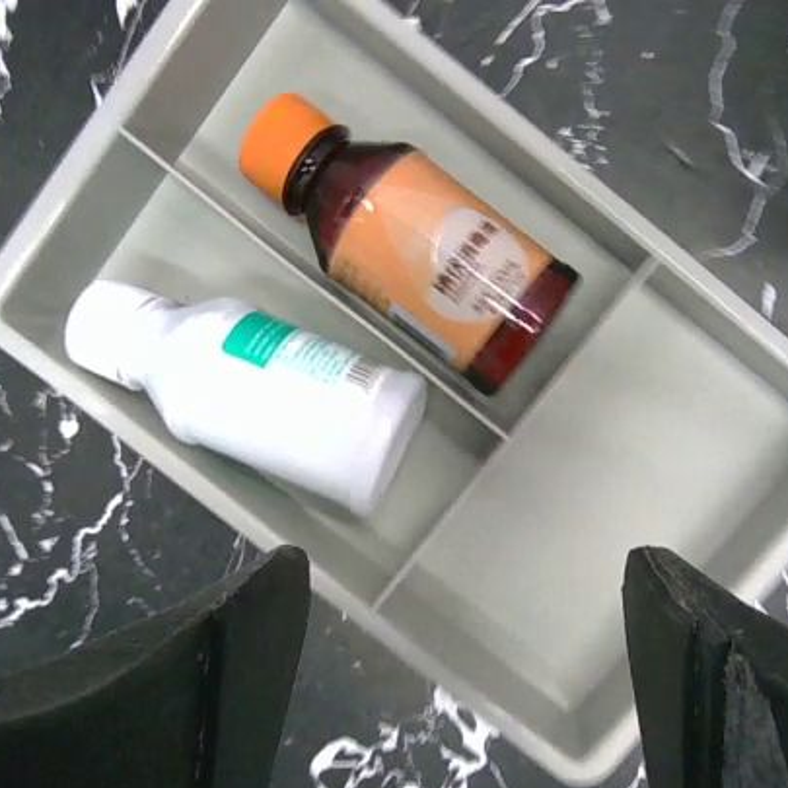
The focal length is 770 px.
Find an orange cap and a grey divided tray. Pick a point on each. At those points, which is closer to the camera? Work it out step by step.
Orange cap: at (286, 125), depth ≈ 20.8 cm
Grey divided tray: at (664, 419), depth ≈ 25.1 cm
Comparison: 20.8 < 25.1
Closer to the camera: orange cap
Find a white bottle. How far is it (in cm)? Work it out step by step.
Location: (248, 388)
Edge pixels: (211, 448), (266, 316)
Size in the image = √((266 - 211)² + (448 - 316)²) = 143 px
True size ≈ 4.1 cm
Depth = focal length · true size / size in the image = 770 · 4.1 / 143 = 22.1 cm
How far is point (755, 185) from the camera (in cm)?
24.2
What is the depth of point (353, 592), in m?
0.23
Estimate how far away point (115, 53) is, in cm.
24.1
